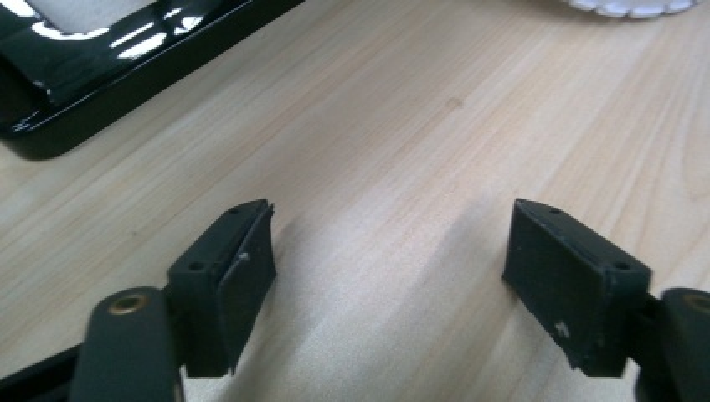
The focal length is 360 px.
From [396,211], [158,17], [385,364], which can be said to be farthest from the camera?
[158,17]

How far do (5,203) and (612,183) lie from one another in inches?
7.82

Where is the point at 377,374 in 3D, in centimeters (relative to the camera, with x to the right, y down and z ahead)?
(0.6, 4.5, 9.5)

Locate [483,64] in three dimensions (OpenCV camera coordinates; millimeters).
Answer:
(52, -55, 146)

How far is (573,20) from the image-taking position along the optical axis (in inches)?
6.24

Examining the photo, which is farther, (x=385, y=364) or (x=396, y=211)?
(x=396, y=211)

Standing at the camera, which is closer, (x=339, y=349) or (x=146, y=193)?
(x=339, y=349)

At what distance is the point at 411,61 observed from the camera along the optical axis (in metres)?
0.147

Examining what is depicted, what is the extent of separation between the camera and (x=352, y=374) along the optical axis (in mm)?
95

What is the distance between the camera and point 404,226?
0.374 ft

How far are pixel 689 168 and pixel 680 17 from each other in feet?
0.272

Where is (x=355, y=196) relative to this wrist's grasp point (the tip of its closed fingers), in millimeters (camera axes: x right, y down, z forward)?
(-9, -9, 5)

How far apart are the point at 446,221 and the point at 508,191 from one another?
0.080 feet

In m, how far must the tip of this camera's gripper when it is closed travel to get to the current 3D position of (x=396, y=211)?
0.006

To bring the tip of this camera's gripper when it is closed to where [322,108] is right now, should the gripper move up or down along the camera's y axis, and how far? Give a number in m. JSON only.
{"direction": "up", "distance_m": 0.042}

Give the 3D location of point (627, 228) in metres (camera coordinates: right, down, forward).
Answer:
(0.085, 0.009, 0.113)

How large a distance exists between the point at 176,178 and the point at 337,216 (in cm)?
5.6

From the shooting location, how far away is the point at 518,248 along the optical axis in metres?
0.086

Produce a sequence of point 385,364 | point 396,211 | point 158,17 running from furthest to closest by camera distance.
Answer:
1. point 158,17
2. point 396,211
3. point 385,364

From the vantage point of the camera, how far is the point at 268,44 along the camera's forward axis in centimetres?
15.0

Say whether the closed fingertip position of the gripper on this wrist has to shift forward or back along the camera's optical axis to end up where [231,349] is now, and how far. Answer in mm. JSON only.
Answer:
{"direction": "back", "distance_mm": 45}

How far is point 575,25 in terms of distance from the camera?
157 mm

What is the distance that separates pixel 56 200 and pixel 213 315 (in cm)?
9.2

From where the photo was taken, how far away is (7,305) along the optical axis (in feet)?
0.334

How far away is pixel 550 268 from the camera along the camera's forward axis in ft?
0.247

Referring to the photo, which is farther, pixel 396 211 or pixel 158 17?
pixel 158 17

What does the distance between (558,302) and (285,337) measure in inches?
2.66
